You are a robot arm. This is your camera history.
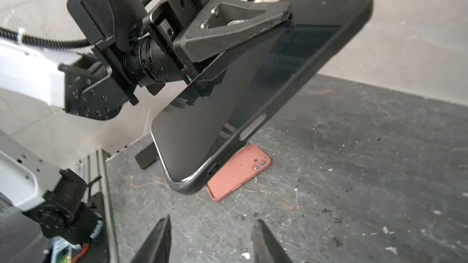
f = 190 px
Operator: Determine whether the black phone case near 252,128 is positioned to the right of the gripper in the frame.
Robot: yes
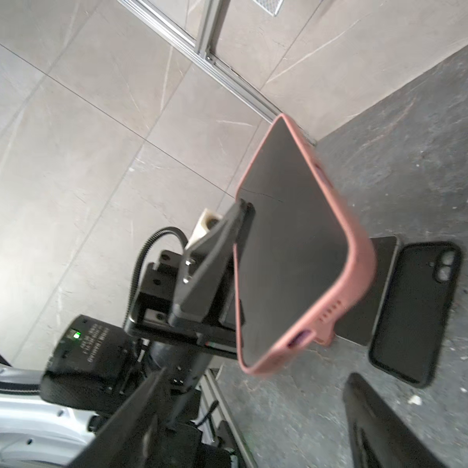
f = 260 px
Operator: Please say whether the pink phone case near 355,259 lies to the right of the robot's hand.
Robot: yes
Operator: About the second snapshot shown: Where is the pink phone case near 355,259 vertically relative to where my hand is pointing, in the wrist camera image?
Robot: up: 4.8cm
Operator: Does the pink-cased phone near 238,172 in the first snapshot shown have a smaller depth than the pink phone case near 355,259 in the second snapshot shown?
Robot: no
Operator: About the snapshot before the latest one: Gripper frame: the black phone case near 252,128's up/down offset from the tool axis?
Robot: up: 3.8cm
